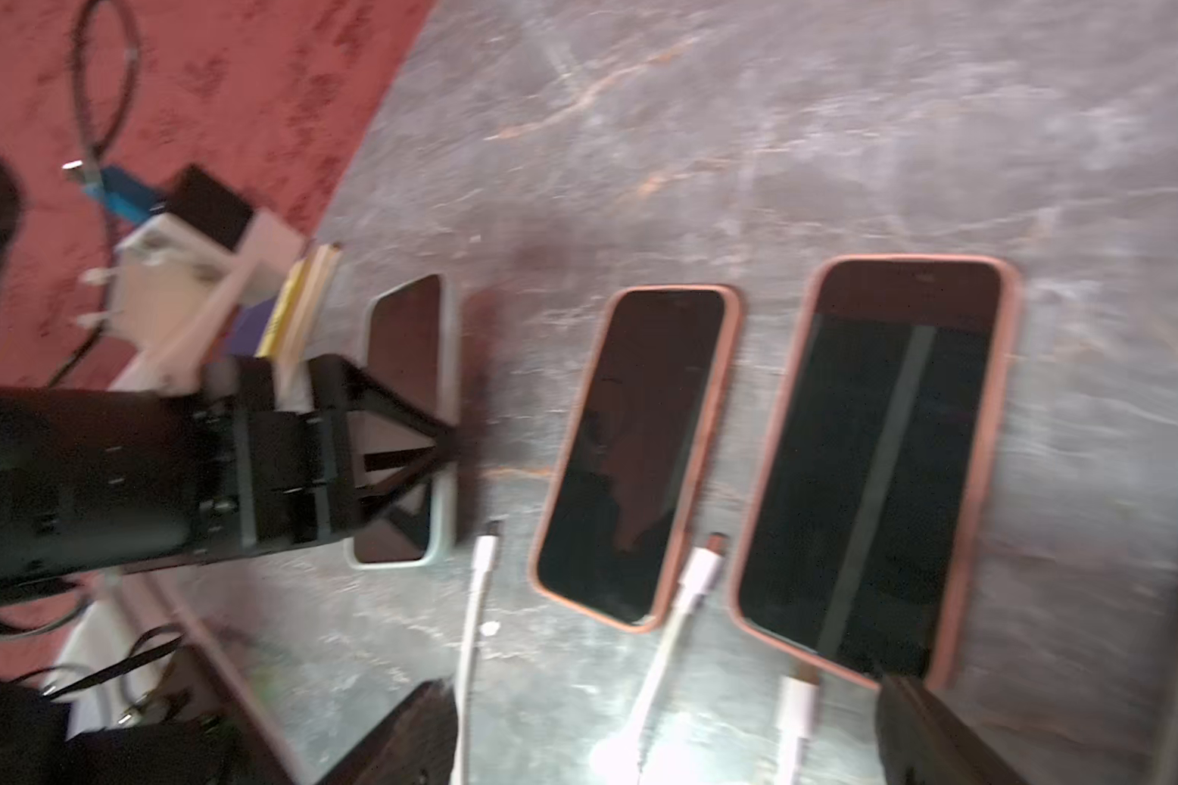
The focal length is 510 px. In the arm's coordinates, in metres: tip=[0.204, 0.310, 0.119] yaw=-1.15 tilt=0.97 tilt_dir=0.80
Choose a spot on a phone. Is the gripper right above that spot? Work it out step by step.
Phone: at (609, 540)
Going straight down, the gripper lands at: (803, 687)
Gap right in the image: about -0.081 m
Gap up in the image: about 0.055 m
Image right, in the arm's axes = (cos(yaw), sin(yaw)) = (cos(-1.15), sin(-1.15)) = (0.408, -0.913)
Image up, in the arm's axes = (-sin(yaw), cos(yaw)) = (0.913, 0.408)
Move = gap right * image right + gap up * image up = -0.081 * (0.408, -0.913) + 0.055 * (0.913, 0.408) = (0.017, 0.096) m
Goal = tip + move = (0.204, 0.310) + (0.017, 0.096) = (0.221, 0.406) m
Length of the move = sqrt(0.017^2 + 0.096^2) = 0.097 m
Lined up (within 0.02 m)? 0.097 >= 0.02, so no
